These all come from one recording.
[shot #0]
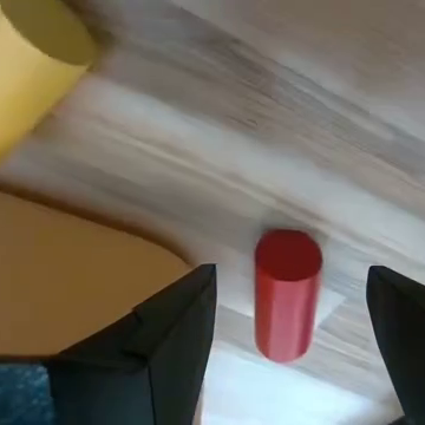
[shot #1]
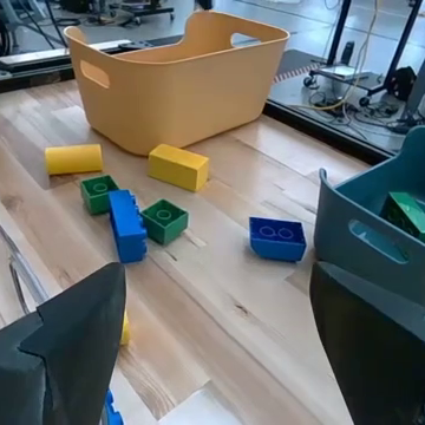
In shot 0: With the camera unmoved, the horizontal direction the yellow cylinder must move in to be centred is right.
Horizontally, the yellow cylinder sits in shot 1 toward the left.
